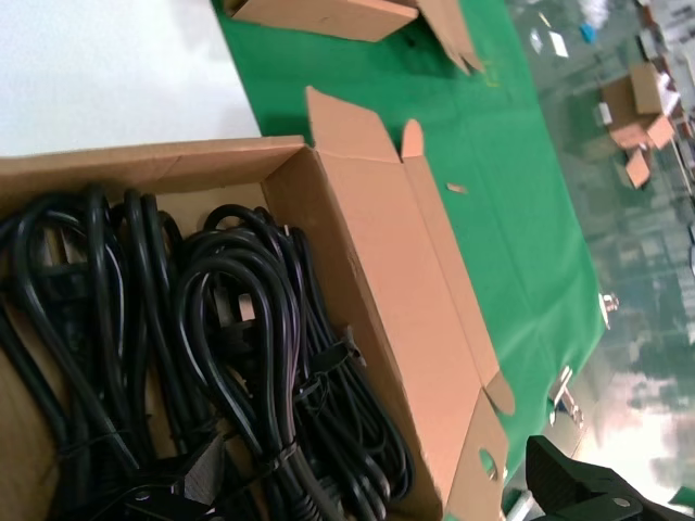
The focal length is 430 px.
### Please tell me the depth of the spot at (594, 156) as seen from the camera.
Close to 128.0 inches.

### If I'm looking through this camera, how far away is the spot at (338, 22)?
That's 13.8 inches.

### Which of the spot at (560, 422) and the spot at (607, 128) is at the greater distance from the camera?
The spot at (607, 128), I'd say.

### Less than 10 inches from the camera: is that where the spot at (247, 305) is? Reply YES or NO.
YES

